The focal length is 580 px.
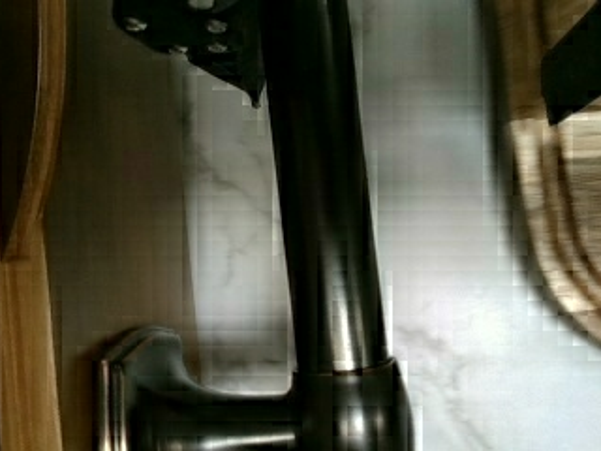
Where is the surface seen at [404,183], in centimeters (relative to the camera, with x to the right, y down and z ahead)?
(3.8, -1.5, 21.2)

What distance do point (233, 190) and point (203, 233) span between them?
2.0 cm

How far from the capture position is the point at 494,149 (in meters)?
0.209

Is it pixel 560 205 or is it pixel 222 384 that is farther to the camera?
pixel 222 384

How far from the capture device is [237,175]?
0.218 metres

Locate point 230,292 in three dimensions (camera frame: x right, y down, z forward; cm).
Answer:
(-2.6, 2.5, 21.7)

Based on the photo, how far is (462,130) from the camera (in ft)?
0.691

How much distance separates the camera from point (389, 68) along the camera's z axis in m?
0.214

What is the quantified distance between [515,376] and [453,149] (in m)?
0.083

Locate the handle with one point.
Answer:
(323,233)

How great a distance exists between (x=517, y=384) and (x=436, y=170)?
0.080 meters

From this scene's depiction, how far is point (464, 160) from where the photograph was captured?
21.0cm

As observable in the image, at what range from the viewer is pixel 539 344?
20.6cm

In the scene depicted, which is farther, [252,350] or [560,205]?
[252,350]

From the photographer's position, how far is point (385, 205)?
8.36 inches

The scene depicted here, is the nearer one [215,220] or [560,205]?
[560,205]

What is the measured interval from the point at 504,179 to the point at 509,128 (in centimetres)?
2.0

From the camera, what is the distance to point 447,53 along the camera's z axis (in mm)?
212
